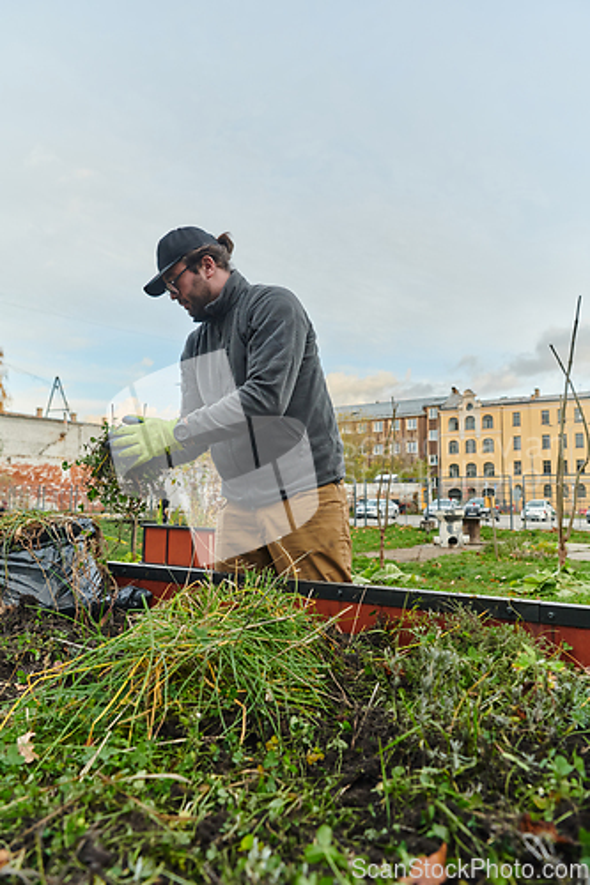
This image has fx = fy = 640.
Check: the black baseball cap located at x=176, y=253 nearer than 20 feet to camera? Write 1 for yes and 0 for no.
1
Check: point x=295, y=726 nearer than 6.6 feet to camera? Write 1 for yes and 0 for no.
1
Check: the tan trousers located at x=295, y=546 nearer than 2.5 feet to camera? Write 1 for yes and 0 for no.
0
